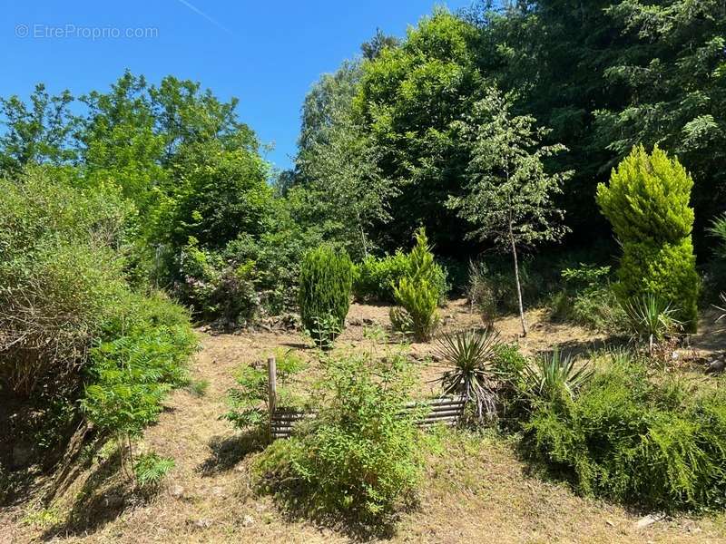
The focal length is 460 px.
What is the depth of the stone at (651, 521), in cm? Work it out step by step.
Opposite edges: (635, 528), (665, 514)
True span ≈ 27.6 cm
Apparent span = √((665 − 635)² + (528 − 514)²) = 33 px
Depth = focal length × true span / apparent span = 460 × 27.6 / 33 = 384.7 cm
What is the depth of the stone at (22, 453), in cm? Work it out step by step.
Opposite edges: (21, 442), (21, 467)
True span ≈ 30.3 cm
Apparent span = 467 − 442 = 25 px
Depth = focal length × true span / apparent span = 460 × 30.3 / 25 = 557.5 cm
